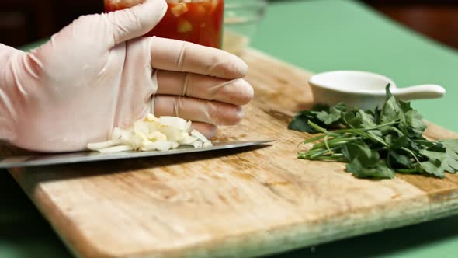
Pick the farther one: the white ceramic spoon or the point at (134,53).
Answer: the white ceramic spoon
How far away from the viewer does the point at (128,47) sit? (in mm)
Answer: 858 mm
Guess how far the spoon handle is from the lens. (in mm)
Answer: 946 mm
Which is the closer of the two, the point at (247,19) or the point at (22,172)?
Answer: the point at (22,172)
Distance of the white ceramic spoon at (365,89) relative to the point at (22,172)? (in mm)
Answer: 383 mm
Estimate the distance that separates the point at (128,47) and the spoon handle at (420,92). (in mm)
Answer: 282 mm
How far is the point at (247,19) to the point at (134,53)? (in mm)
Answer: 419 mm
